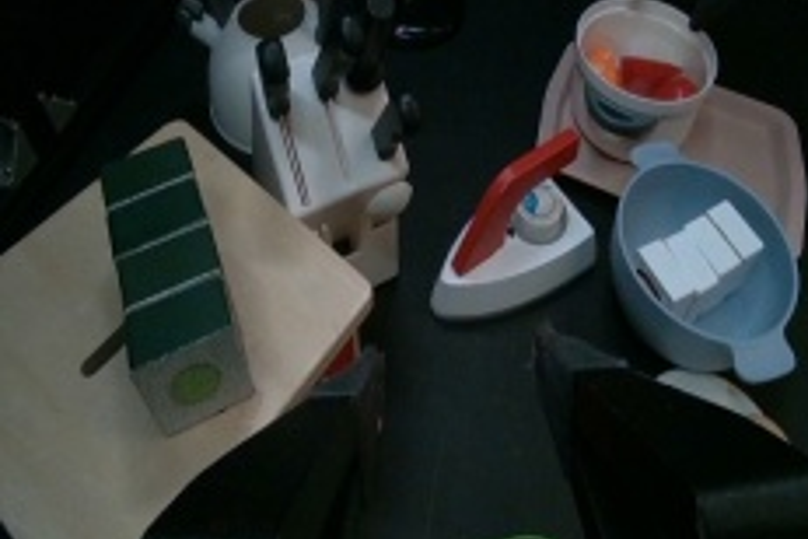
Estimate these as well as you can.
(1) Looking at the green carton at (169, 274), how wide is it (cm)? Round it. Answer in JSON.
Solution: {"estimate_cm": 4}
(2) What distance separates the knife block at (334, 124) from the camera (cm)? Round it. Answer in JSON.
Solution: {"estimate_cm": 35}
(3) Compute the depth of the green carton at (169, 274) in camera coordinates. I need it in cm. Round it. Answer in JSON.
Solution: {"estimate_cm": 26}
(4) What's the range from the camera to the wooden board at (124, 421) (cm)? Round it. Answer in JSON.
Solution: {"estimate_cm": 27}
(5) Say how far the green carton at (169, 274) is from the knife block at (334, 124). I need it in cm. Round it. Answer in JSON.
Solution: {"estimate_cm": 13}
